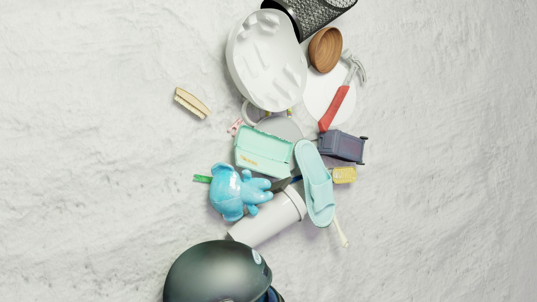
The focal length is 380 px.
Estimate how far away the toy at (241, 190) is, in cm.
106.7
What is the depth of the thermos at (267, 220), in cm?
112.1
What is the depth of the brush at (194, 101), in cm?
106.8
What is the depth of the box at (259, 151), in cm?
110.9
